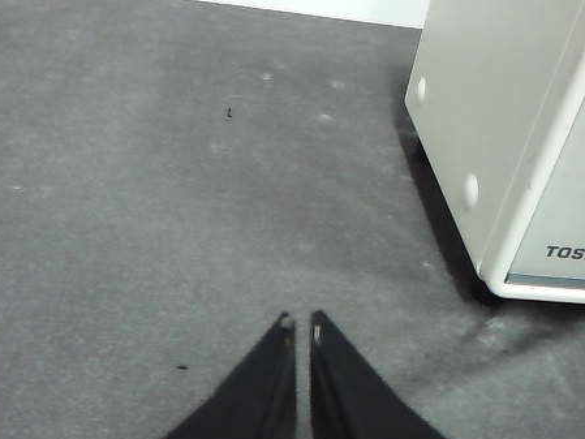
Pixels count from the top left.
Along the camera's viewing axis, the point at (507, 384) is 0.271 m out.
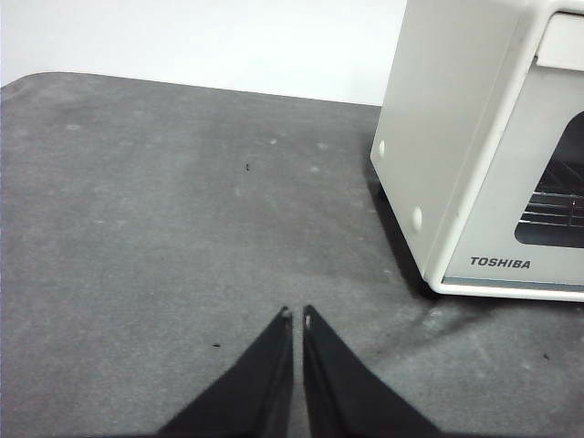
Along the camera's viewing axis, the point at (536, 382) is 0.258 m out.
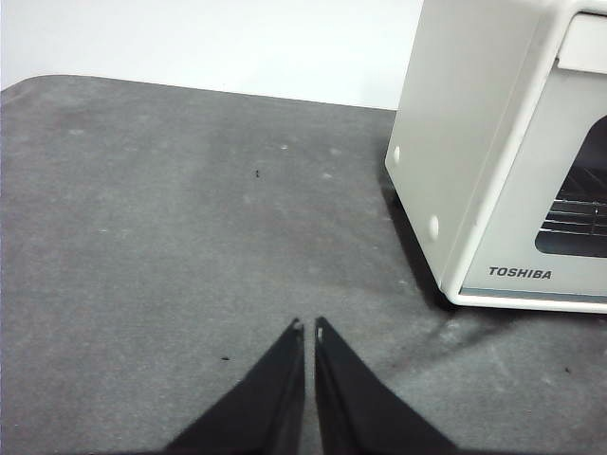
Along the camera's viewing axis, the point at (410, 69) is 0.383 m out.
